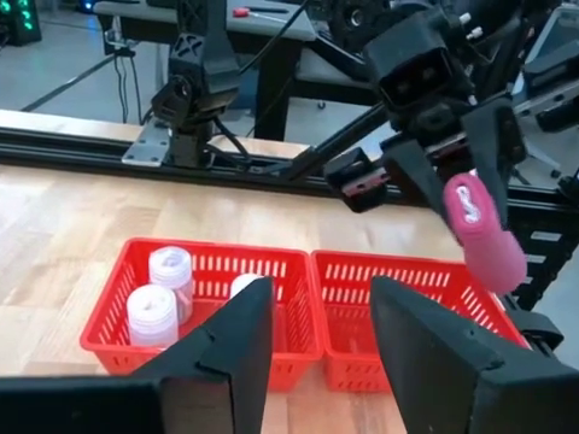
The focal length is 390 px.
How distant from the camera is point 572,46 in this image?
0.774 feet

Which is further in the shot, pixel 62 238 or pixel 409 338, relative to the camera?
pixel 62 238

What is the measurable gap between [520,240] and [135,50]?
0.85 m

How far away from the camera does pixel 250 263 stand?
33.7 centimetres

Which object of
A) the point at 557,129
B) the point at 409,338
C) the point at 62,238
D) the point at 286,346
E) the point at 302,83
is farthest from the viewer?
the point at 302,83

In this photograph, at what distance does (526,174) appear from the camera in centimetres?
275.2

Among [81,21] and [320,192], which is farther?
[81,21]

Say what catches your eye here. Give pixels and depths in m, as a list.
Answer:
- pink roll (484, 229): 0.207 m

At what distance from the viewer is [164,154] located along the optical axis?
0.53m

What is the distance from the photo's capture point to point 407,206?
0.55 m

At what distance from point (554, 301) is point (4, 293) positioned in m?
1.90

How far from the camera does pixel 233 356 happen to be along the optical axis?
63 millimetres

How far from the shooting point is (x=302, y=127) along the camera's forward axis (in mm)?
2733

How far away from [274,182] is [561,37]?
309.1cm

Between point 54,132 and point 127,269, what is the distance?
0.38 metres

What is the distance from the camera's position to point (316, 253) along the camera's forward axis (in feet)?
1.11

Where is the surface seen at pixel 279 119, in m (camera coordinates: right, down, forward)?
(-0.024, -0.222, 0.894)

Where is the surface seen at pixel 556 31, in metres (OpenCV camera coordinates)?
(1.828, -1.268, 2.672)
